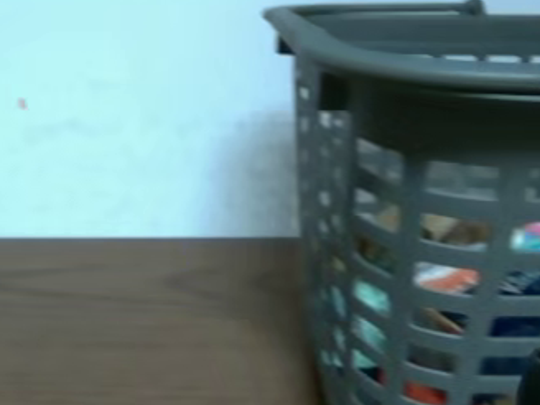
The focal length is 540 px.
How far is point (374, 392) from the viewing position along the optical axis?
10.92 inches

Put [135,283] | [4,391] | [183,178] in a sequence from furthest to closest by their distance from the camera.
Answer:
[183,178]
[135,283]
[4,391]

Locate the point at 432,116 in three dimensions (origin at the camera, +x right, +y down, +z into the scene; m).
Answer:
(0.056, -0.030, 0.193)

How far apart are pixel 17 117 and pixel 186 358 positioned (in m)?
0.33

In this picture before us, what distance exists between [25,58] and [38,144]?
96 millimetres

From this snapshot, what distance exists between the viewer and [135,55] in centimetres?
56.2

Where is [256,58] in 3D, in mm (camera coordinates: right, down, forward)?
(-17, -156, 578)

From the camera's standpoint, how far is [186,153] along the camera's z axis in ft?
2.01

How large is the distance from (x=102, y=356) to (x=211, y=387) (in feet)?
0.33

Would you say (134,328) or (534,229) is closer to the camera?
(534,229)

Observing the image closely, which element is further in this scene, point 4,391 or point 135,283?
point 135,283

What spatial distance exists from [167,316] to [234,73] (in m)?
0.27

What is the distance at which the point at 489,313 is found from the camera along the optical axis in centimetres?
23.2

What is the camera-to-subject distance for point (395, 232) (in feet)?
0.74

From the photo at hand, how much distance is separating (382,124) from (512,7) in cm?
47.3

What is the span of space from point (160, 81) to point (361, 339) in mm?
399

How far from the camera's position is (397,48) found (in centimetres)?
44.3

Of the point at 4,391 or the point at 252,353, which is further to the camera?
the point at 252,353

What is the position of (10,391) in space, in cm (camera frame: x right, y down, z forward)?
(-20.6, 15.0, 40.3)

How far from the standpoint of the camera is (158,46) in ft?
1.84

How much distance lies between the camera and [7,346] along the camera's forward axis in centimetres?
44.9

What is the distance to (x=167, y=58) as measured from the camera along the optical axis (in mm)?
567

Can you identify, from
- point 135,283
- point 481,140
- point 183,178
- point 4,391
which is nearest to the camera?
point 481,140
